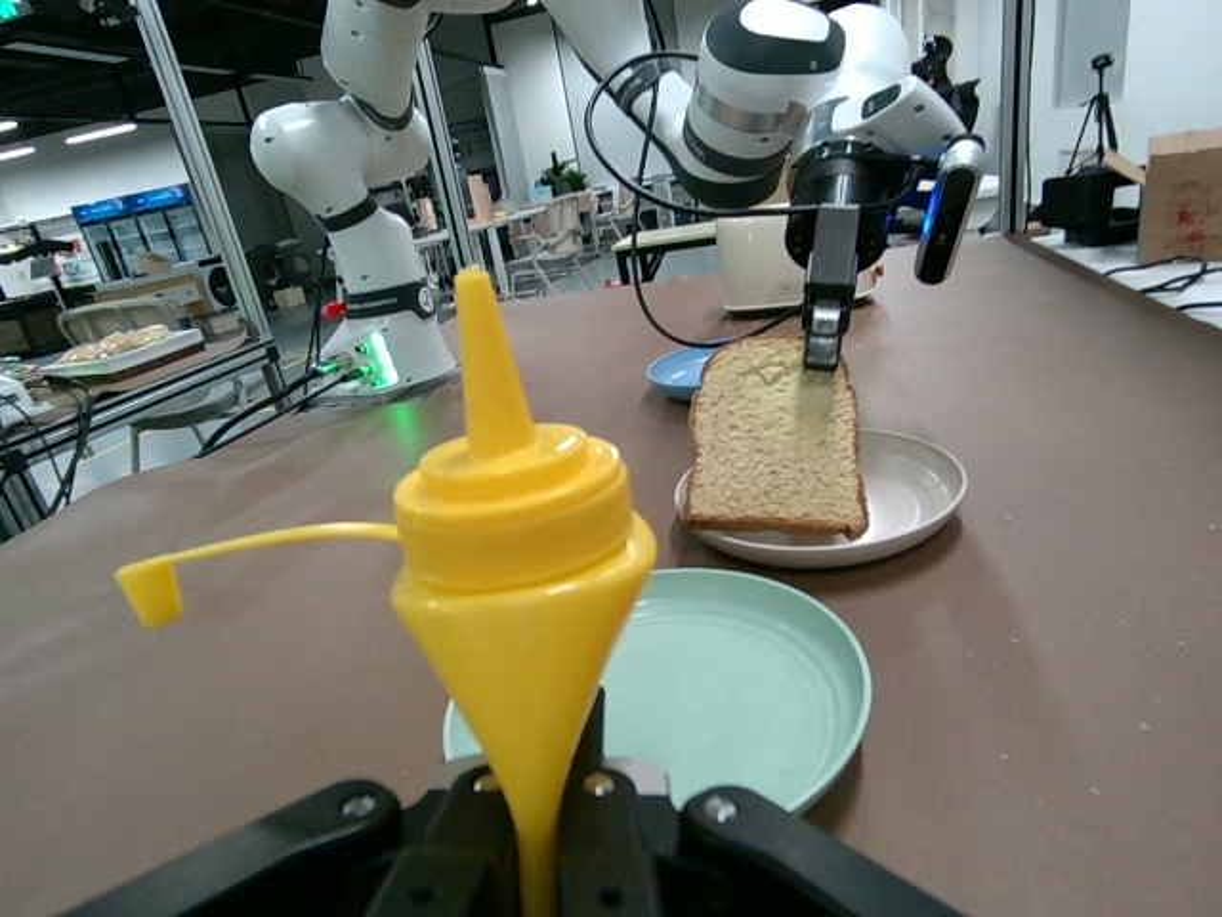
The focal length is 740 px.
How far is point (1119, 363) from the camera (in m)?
0.705
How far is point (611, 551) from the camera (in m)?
0.117
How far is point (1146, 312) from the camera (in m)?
0.849
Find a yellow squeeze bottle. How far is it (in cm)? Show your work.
Pixel: (527, 549)
Opposite edges: (406, 565), (621, 626)
Size in the image = √((621 − 406)² + (626 − 565)²) = 223 px
Actual size ≈ 3.5 cm
Distance = focal length × actual size ÷ size in the image = 740 × 3.5 ÷ 223 = 11.6 cm
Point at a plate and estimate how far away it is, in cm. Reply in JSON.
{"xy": [736, 682], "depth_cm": 36.9}
